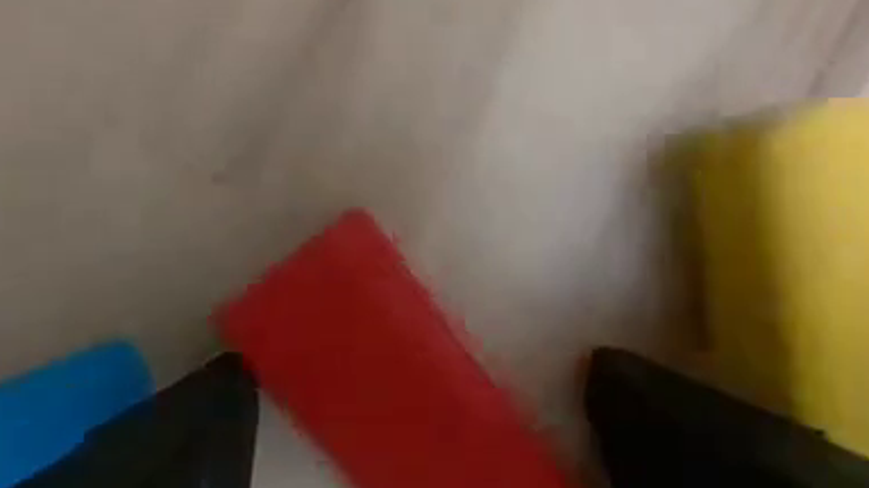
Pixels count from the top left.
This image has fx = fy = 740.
Input: Which way could the red block near (343,334) slide in the image and risk hitting the yellow block near (806,180), left or right?
Output: Right
Input: Viewed in portrait after a clockwise quarter-turn, does the yellow block near (806,180) lie toward the bottom or top?
Output: Bottom
Input: If rows were numbered upward starting from the bottom edge, which of the red block near (343,334) or the yellow block near (806,180) would be in a higher-numbered row?
Output: The yellow block
Input: Taking the top-left corner as the origin, which would have the minimum y pixel coordinate, the yellow block near (806,180) or the red block near (343,334)?
Output: The yellow block
